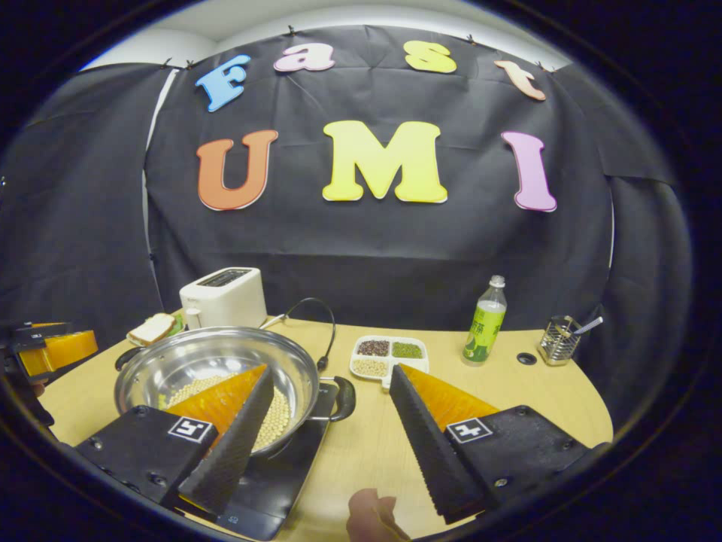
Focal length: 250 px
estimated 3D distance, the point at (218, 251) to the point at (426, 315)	701 millimetres
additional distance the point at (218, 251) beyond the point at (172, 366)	430 millimetres
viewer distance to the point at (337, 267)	719 millimetres
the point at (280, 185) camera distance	654 millimetres
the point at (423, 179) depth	657 millimetres
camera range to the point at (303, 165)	645 millimetres
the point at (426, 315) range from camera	727 millimetres
